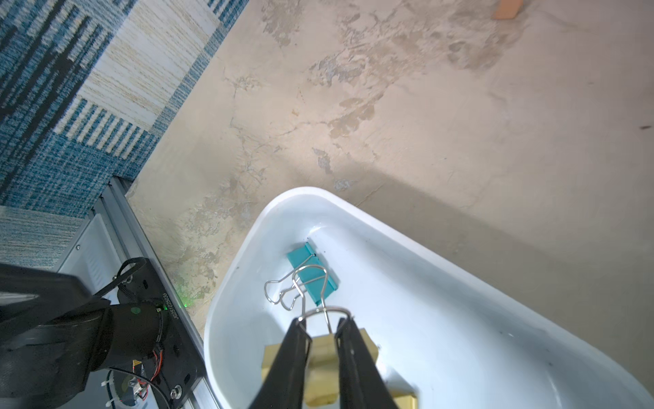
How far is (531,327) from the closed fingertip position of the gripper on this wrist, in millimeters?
105

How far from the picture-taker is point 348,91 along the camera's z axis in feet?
0.931

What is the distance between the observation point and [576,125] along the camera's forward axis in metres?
0.186

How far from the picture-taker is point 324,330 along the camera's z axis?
21.6 cm

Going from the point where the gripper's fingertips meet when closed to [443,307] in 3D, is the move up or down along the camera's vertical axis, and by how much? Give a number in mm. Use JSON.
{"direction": "down", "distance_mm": 26}

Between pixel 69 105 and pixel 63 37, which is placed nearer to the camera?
pixel 63 37

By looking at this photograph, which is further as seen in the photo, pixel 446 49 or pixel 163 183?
pixel 163 183

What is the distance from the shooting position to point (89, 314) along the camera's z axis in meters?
0.230

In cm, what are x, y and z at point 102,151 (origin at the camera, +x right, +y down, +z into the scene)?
(-42.1, -9.0, 43.6)

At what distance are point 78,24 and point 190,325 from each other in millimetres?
442

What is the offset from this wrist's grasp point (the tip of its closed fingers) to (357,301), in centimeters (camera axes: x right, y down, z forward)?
(3.0, 3.2, 11.3)

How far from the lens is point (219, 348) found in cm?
18.6

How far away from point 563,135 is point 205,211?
0.403 metres

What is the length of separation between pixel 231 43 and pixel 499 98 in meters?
0.422

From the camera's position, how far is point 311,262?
222 mm

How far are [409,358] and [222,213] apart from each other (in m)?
0.270

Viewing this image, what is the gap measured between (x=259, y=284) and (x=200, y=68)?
466 millimetres

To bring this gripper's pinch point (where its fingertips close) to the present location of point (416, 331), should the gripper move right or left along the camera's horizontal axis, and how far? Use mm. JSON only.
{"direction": "right", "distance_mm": 74}

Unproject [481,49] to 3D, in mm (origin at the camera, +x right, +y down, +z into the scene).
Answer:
(160, -144, 231)

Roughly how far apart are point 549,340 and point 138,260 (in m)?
0.454

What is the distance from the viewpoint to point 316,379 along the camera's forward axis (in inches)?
3.14

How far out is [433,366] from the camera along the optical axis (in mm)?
174

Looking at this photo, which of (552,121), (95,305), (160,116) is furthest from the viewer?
(160,116)

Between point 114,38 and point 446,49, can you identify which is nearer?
point 446,49

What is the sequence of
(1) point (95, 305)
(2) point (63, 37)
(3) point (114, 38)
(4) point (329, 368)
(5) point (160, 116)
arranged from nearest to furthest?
1. (4) point (329, 368)
2. (1) point (95, 305)
3. (2) point (63, 37)
4. (3) point (114, 38)
5. (5) point (160, 116)

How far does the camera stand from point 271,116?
327 mm

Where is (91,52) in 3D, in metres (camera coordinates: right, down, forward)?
(-0.369, -0.223, 0.364)
